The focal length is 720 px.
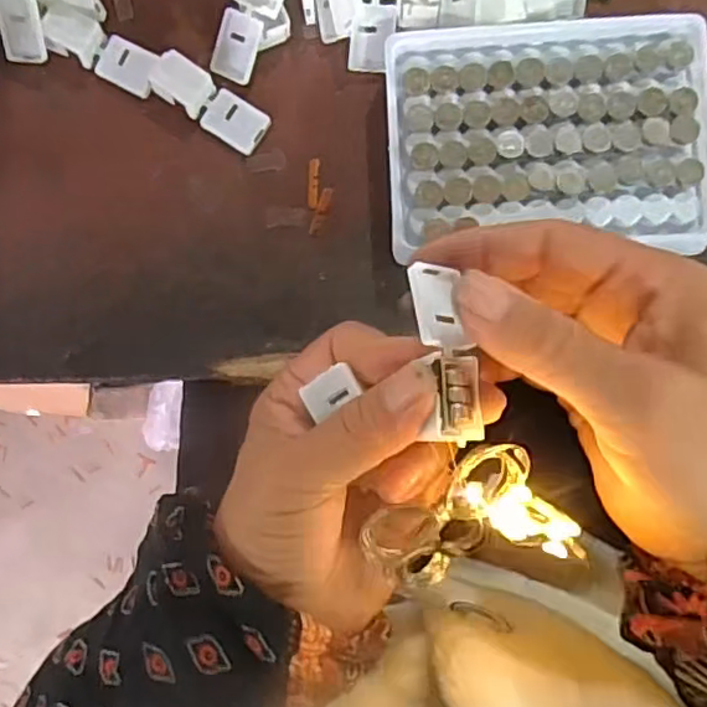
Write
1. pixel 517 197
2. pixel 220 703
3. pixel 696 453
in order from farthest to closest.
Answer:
pixel 517 197 > pixel 220 703 > pixel 696 453

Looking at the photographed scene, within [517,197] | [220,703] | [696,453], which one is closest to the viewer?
[696,453]

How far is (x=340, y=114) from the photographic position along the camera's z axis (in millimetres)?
326

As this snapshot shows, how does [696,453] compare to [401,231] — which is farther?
[401,231]

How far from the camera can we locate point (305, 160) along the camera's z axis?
0.326 metres

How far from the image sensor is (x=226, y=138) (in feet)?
1.060

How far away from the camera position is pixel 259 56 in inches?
12.84

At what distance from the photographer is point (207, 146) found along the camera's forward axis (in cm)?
32.6

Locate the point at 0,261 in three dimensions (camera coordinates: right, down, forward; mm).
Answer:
(-160, -42, 318)

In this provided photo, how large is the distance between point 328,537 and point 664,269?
129 mm

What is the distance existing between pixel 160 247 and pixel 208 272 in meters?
0.025

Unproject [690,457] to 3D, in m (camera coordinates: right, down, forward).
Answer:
(0.087, 0.027, 0.194)

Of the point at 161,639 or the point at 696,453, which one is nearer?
the point at 696,453

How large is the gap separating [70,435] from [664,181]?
36.59 inches

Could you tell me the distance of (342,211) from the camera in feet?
1.056

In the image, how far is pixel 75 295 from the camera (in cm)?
31.9

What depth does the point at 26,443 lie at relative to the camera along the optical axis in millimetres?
1018

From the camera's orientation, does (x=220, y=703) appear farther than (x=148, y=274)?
No

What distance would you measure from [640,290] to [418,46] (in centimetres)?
15.5

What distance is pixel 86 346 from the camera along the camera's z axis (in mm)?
319

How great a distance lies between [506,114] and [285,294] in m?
0.117

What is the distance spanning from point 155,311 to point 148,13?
0.140 m

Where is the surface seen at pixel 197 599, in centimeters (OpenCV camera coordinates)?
(-5.1, 8.1, 23.3)
